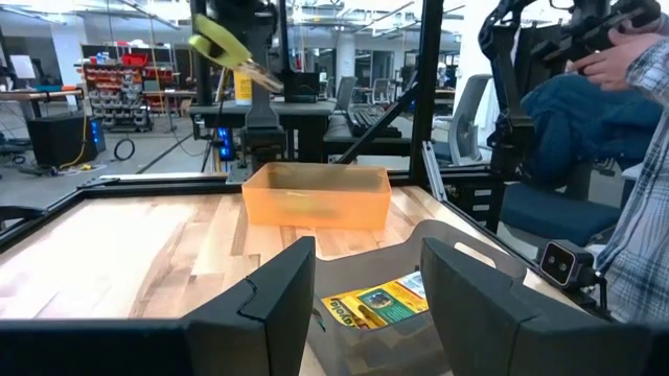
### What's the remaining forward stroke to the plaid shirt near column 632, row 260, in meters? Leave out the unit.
0.207

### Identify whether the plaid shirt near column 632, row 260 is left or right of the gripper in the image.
right

